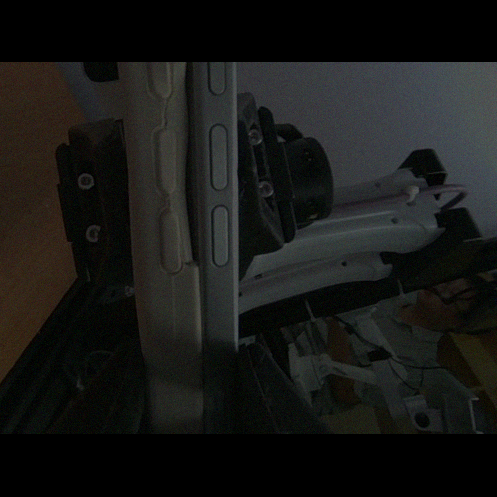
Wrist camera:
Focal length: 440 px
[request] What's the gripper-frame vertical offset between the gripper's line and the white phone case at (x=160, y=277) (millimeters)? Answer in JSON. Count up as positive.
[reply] {"up_mm": 27}
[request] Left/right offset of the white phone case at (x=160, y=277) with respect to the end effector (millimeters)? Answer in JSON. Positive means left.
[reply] {"left_mm": 6}
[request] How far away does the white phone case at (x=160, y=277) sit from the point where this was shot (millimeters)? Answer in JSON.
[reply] {"estimate_mm": 79}
